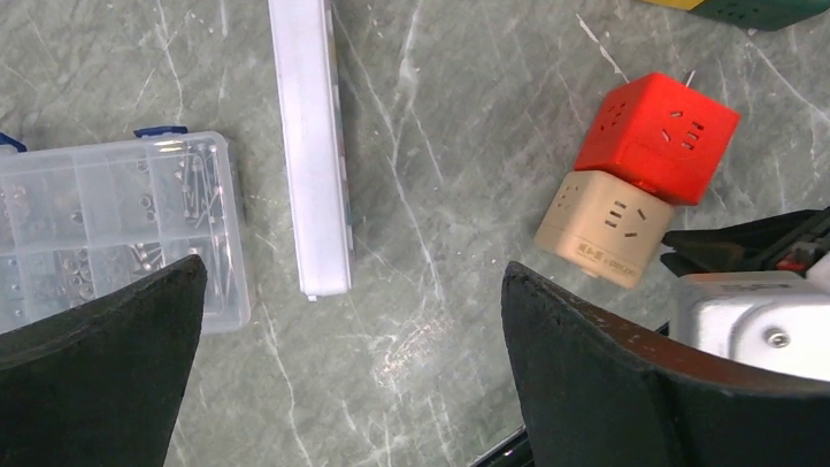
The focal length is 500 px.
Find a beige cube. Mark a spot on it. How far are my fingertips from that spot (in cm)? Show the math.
Where the fingertips would meet: pixel (353, 268), depth ≈ 14.9 cm
Beige cube: pixel (606, 221), depth ≈ 29.7 cm
Forward = object depth - fingertip depth = 29.7 - 14.9 = 14.8 cm
Right of the fingertips ≈ 14.6 cm
Down from the fingertips ≈ -1.1 cm
Straight-line distance = sqrt(forward^2 + right^2 + down^2) = sqrt(14.8^2 + 14.6^2 + (-1.1)^2) = 20.8 cm
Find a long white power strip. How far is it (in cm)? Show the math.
Position in the image: (315, 166)
Edges: (282, 116), (339, 111)
Apparent span = sqrt((339 - 282)^2 + (116 - 111)^2) = 57 px
True span ≈ 3.2 cm
Depth = focal length * true span / apparent span = 500 * 3.2 / 57 = 28.1 cm
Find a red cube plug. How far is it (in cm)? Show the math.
Position in the image: (660, 132)
Edges: (599, 112), (714, 169)
Apparent span = sqrt((714 - 599)^2 + (169 - 112)^2) = 128 px
True span ≈ 7.4 cm
Depth = focal length * true span / apparent span = 500 * 7.4 / 128 = 28.9 cm
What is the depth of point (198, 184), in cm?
32.3
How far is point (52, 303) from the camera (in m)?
0.342
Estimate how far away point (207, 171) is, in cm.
32.2
